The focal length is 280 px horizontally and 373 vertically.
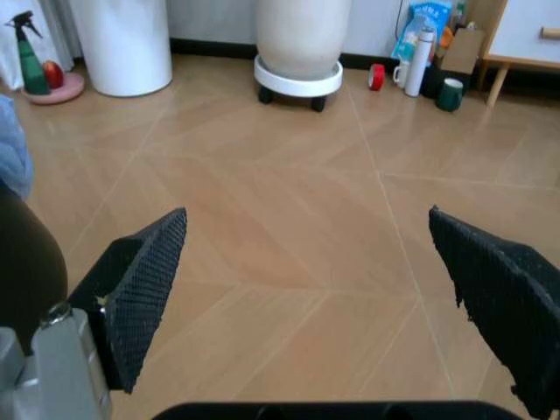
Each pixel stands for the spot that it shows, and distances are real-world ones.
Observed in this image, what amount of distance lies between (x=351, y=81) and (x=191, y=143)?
0.916m

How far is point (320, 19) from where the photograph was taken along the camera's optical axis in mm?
1031

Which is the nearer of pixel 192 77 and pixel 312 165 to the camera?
pixel 312 165

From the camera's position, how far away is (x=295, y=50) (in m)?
1.077

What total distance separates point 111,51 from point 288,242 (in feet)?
3.127

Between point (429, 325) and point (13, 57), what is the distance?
160.1 cm

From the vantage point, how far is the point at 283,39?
3.511ft

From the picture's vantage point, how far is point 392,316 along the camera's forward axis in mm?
611

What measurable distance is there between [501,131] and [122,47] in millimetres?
1628

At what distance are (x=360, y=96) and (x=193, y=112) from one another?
785 mm

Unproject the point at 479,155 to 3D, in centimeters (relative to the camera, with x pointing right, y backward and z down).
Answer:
(78.0, -109.0, -16.9)

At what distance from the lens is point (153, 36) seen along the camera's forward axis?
45.79 inches

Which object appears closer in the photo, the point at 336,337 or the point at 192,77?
the point at 336,337

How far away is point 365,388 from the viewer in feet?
1.667

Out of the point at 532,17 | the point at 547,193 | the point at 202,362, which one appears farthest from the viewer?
the point at 532,17

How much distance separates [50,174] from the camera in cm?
83.6

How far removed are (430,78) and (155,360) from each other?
4.859ft

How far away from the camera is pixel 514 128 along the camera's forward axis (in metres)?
1.267

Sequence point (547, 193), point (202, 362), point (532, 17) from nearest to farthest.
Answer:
point (202, 362) < point (547, 193) < point (532, 17)

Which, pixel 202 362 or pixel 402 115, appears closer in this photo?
pixel 202 362

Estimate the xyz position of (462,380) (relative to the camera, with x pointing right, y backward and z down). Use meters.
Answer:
(0.349, -0.532, 0.239)

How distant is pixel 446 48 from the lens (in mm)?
1333

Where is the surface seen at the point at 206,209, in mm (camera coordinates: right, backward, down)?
(-201, -785, -7)
